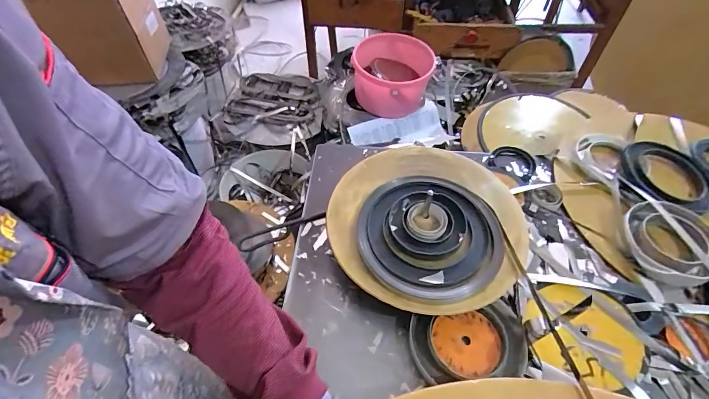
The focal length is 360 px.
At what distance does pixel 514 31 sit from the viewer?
3.713 ft

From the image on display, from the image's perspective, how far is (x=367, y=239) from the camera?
0.50 m

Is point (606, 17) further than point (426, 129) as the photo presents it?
Yes

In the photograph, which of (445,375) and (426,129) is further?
(426,129)

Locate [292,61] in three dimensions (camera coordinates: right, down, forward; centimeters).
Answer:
(-33.5, -74.7, 195.1)

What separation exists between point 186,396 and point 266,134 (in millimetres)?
854

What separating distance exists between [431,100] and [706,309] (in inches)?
31.00

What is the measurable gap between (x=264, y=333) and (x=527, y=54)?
3.809 feet

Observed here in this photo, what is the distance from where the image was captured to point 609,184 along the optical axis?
0.63m

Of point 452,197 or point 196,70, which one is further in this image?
point 196,70

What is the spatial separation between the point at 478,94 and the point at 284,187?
703mm

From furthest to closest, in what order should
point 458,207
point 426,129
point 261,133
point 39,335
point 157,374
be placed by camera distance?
point 261,133, point 426,129, point 458,207, point 157,374, point 39,335

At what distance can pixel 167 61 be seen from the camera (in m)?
1.22

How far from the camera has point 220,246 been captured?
323mm

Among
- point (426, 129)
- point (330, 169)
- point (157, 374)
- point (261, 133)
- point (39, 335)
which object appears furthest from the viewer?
point (261, 133)

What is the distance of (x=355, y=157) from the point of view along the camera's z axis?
691 mm

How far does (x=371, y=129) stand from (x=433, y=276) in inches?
22.30

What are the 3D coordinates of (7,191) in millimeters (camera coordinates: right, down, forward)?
(-162, -4, 168)

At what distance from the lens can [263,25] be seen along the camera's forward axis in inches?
81.56

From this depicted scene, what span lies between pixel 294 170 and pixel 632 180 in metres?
0.89

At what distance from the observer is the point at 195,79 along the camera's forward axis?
4.052 feet

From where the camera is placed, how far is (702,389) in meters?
0.45

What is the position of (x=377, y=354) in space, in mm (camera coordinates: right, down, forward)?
(30, 203, 472)
